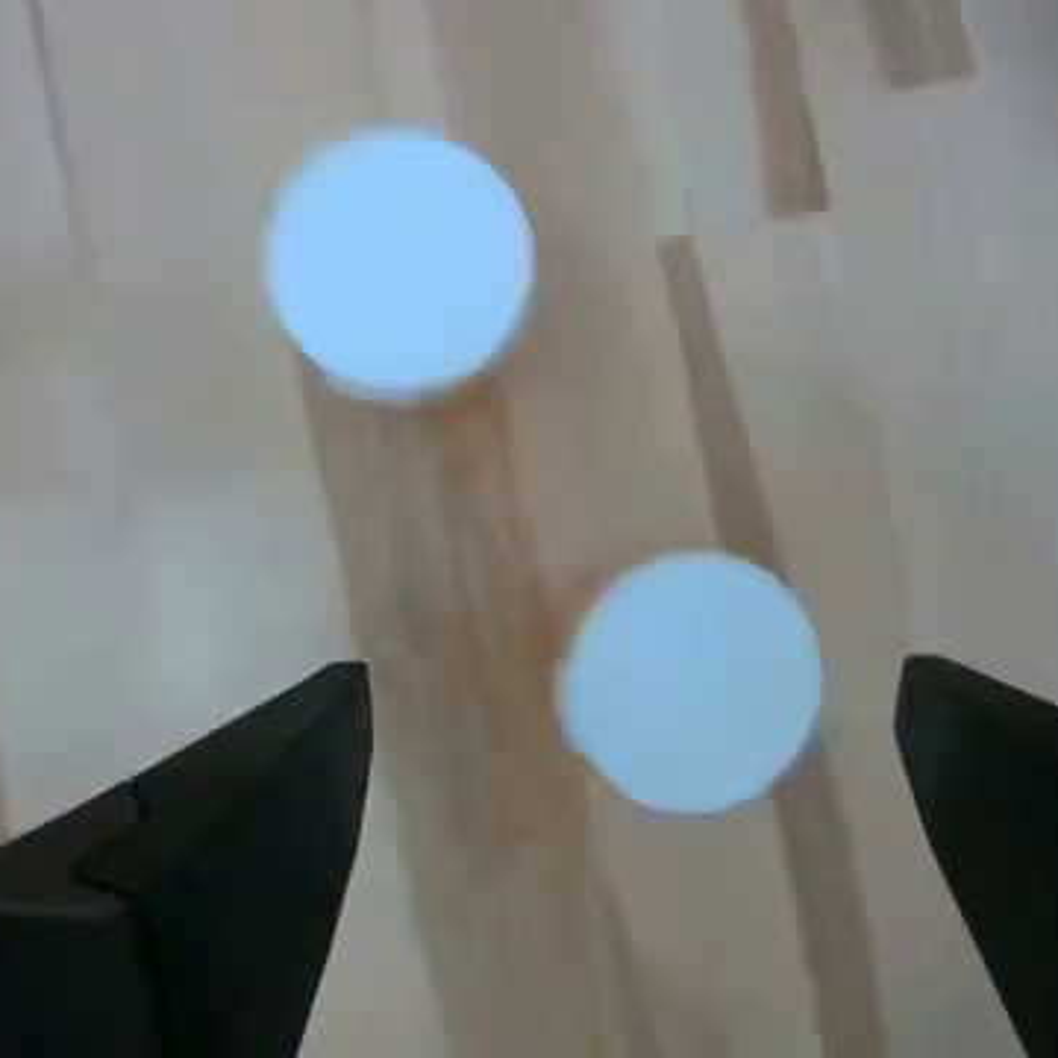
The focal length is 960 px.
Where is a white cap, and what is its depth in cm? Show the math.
Pixel: (398, 239)
Opposite edges: (303, 166), (494, 357)
Size in pixels = √((494 − 303)² + (357 − 166)²) = 270 px
Actual size ≈ 4.5 cm
Depth = focal length × actual size ÷ size in pixels = 960 × 4.5 ÷ 270 = 16.0 cm
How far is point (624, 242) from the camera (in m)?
0.231
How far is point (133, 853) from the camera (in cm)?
6.3
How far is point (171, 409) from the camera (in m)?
0.223
